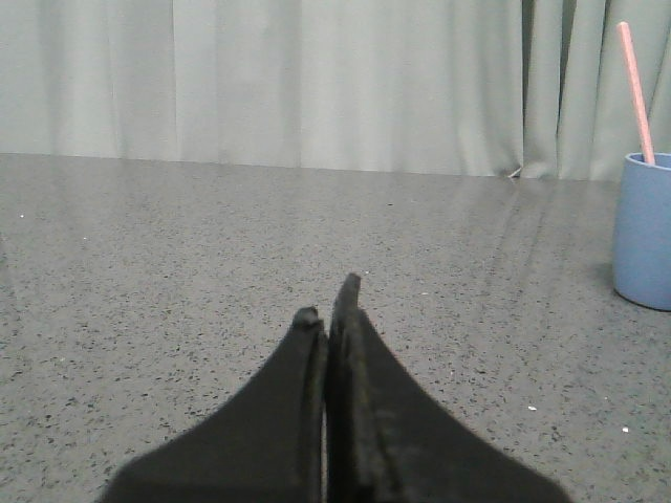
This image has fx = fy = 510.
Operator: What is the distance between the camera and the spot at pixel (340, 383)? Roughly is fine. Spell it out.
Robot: ten centimetres
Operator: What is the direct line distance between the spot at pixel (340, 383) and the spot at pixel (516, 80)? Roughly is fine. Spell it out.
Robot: seventy-three centimetres
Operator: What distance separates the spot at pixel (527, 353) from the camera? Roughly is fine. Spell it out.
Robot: thirty-two centimetres
